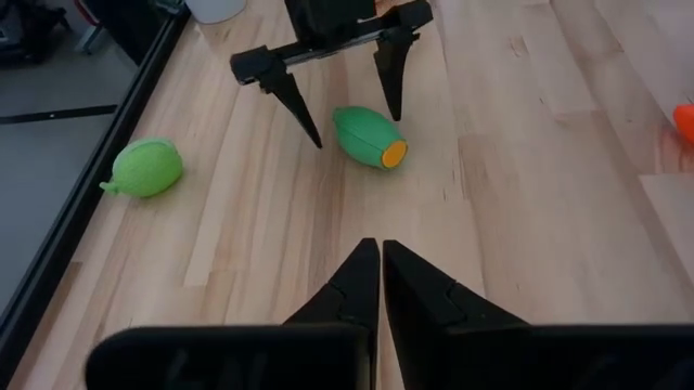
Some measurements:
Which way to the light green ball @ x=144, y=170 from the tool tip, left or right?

left

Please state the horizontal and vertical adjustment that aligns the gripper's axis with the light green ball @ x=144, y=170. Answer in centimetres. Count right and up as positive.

-21.6, -3.8

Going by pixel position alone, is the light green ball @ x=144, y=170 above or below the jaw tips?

above

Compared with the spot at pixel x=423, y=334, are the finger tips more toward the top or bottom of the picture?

top

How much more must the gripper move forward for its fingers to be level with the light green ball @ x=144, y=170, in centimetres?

24.1

